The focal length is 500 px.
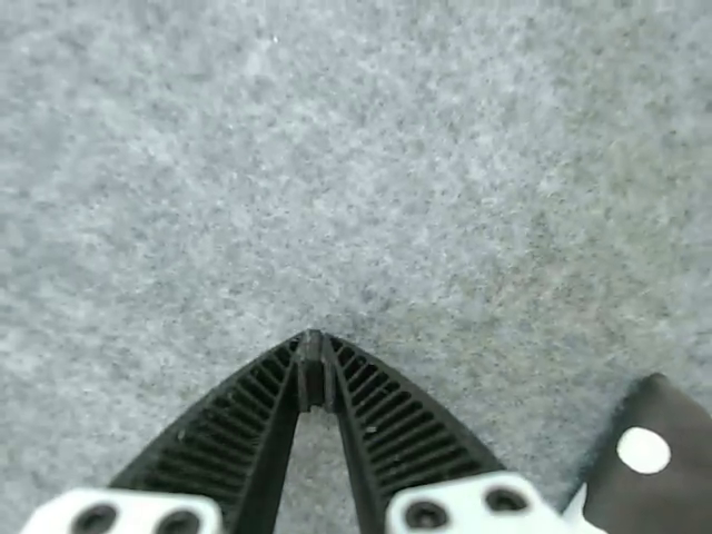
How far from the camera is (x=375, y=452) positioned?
0.282 ft

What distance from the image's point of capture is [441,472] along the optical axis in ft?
0.265

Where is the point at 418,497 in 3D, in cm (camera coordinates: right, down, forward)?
(1.1, 3.4, 7.3)

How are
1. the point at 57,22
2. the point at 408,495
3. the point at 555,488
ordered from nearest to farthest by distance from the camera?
1. the point at 408,495
2. the point at 57,22
3. the point at 555,488

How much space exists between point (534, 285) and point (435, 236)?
1.08 inches

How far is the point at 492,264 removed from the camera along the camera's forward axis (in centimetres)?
12.3

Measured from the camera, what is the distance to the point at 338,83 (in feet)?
0.378

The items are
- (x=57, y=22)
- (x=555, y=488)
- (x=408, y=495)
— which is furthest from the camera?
(x=555, y=488)

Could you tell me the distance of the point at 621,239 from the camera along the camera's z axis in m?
0.123

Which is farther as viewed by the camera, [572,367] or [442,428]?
[572,367]

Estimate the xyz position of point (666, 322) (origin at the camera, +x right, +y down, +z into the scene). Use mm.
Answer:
(81, 15, 127)

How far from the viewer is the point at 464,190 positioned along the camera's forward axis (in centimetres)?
12.0

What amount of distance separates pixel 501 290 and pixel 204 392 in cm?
7.7

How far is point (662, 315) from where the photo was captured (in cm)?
12.7

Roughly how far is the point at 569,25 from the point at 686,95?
0.033 meters

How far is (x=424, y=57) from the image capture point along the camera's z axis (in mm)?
115

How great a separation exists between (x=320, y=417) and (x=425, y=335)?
0.034 meters

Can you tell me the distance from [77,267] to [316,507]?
0.277 ft

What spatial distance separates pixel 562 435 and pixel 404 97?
3.69 inches

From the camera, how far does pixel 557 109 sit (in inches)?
4.63

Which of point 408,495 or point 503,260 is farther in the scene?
point 503,260

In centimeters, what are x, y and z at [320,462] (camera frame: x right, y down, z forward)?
(-0.6, 5.1, 13.0)
